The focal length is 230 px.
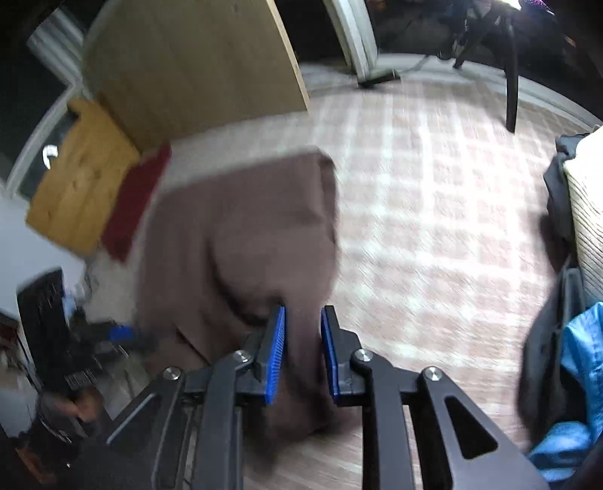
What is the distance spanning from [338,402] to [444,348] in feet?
0.49

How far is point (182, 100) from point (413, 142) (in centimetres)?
44.7

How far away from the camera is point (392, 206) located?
0.23m

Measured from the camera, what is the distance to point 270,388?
0.226ft

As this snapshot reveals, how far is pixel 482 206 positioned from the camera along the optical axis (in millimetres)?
188

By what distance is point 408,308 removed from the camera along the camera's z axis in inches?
7.30

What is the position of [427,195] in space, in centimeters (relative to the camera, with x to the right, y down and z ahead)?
(13.6, -5.9, 21.7)

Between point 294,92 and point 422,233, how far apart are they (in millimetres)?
298

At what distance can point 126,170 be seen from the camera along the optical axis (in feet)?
1.73

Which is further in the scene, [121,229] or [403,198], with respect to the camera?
[121,229]

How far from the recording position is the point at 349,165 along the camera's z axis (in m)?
0.27

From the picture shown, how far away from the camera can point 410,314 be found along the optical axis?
0.18 meters

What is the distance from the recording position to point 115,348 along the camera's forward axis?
0.13 m

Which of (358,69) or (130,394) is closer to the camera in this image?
(130,394)

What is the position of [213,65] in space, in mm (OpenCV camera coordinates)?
(-153, -325, 289)

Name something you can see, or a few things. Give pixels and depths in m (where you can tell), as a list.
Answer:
- red cloth (136, 204): 0.410 m
- leaning wooden board (196, 64): 0.287 m
- blue garment (580, 377)

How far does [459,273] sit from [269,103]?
38.5cm

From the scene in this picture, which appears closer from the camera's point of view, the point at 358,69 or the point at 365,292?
the point at 365,292
